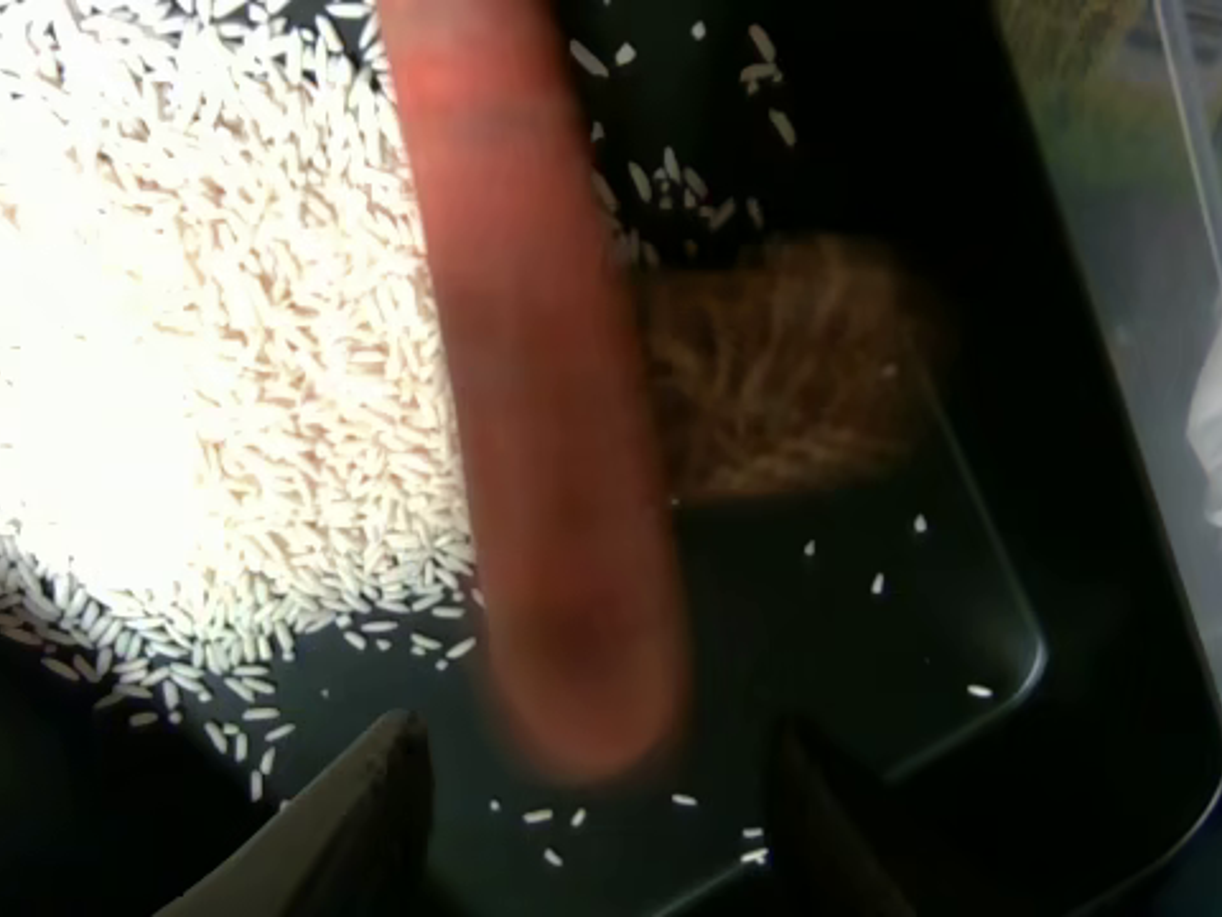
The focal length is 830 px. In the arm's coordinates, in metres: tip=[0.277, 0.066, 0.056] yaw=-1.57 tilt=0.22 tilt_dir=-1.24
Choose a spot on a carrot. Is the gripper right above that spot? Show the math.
Carrot: pixel (558, 454)
Going straight down, the gripper lands at: (519, 511)
Gap right in the image ≈ 0.005 m
Gap up in the image ≈ 0.016 m
Image right, in the arm's axes = (cos(yaw), sin(yaw)) = (cos(-1.57), sin(-1.57)) = (0.001, -1.000)
Image up, in the arm's axes = (-sin(yaw), cos(yaw)) = (1.000, 0.001)
Move = gap right * image right + gap up * image up = 0.005 * (0.001, -1.000) + 0.016 * (1.000, 0.001) = (0.016, -0.005) m
New position = tip + move = (0.277, 0.066) + (0.016, -0.005) = (0.293, 0.061) m
Length of the move = sqrt(0.016^2 + (-0.005)^2) = 0.017 m
Lined up (within 0.02 m)? 0.017 < 0.02, so yes
